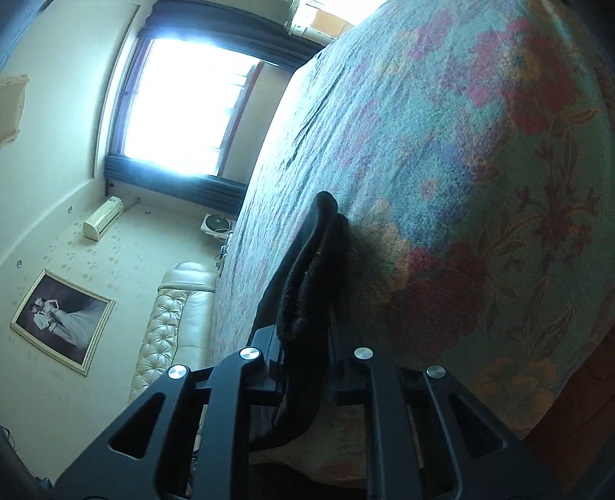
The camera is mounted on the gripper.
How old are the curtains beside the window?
The photo cannot show that.

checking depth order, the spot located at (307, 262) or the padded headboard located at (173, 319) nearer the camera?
The spot located at (307, 262)

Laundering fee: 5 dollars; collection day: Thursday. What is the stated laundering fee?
5 dollars

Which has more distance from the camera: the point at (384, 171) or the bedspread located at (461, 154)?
The point at (384, 171)

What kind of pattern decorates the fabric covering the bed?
Floral

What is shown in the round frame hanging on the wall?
The frame on the wall is rectangular rather than round, and it holds a picture of people.

